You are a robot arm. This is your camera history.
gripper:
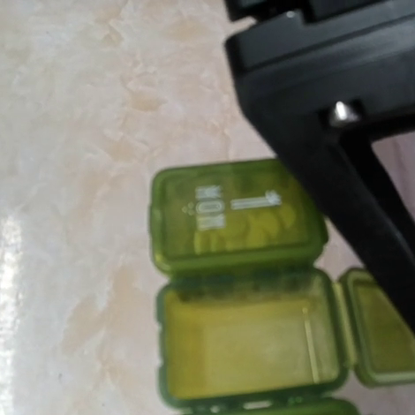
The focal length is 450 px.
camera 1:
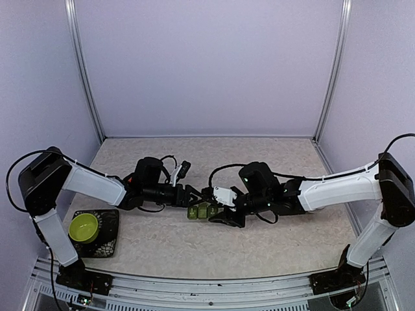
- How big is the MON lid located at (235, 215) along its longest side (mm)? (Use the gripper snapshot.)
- 35 millimeters
